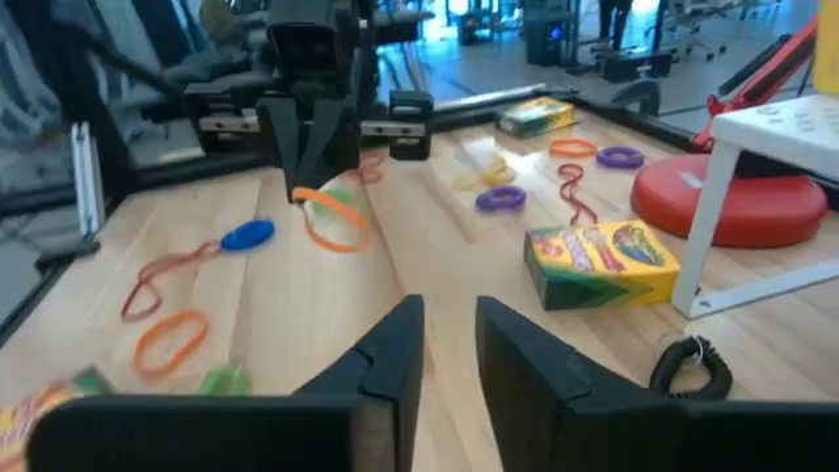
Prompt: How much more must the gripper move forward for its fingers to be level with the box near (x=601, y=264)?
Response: 0.184 meters.

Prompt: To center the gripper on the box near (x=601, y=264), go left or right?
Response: Right.

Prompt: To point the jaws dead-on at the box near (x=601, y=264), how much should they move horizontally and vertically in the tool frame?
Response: Right: 0.122 meters; down: 0.069 meters.

